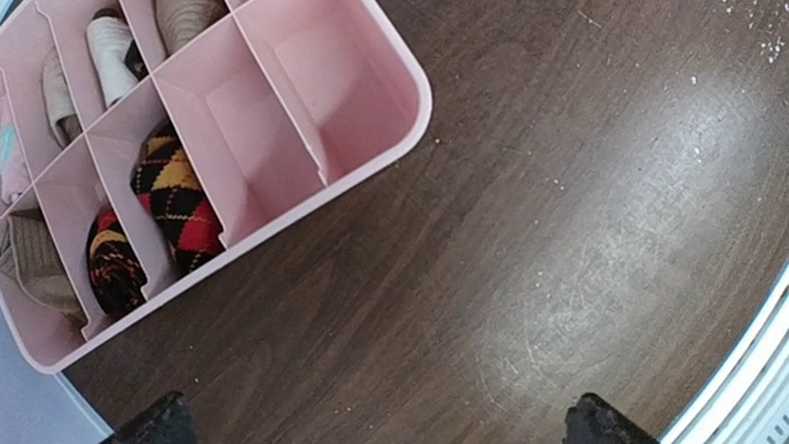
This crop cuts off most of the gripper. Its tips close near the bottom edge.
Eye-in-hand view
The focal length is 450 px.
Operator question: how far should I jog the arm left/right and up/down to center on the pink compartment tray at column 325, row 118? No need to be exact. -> 4 centimetres left, then 2 centimetres up.
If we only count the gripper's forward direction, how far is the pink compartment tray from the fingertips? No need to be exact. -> About 21 centimetres.
